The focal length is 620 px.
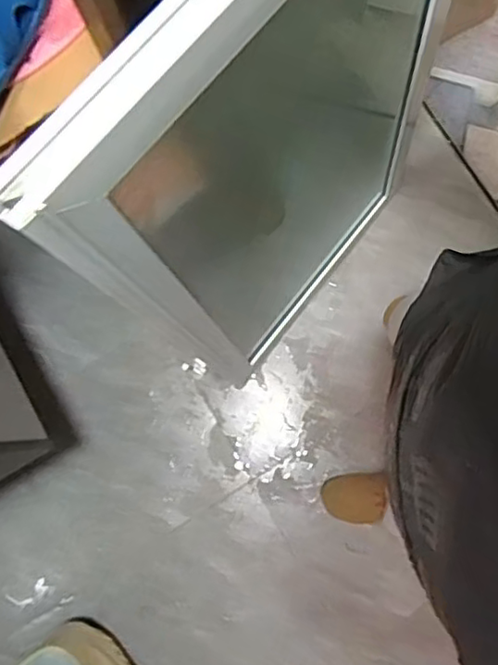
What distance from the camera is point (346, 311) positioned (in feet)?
4.61

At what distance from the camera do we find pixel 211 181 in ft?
4.79

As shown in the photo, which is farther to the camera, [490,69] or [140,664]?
[490,69]

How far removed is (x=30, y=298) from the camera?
1.40m

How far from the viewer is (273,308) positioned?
147.4cm

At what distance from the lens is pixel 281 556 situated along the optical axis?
4.353 feet

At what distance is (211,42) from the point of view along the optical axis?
1.536 feet

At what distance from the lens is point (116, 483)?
1.39 meters

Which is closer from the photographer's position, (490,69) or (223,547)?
(223,547)

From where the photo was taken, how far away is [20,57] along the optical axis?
0.74 m

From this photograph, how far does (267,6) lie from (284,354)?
0.98 metres

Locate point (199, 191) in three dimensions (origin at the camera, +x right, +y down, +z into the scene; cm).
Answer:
(-11.5, -33.7, 145.8)

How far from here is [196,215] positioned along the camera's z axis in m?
1.45

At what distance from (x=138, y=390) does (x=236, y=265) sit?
1.194ft

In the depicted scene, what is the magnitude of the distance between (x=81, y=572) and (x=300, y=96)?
1192 millimetres

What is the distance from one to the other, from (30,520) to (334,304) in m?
0.81

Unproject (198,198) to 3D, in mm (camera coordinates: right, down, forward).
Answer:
(-116, -318, 1453)

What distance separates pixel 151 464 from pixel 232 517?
21.2 cm

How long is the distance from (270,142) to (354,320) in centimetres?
48.4

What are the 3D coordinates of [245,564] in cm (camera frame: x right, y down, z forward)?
(-0.2, 48.3, 133.2)
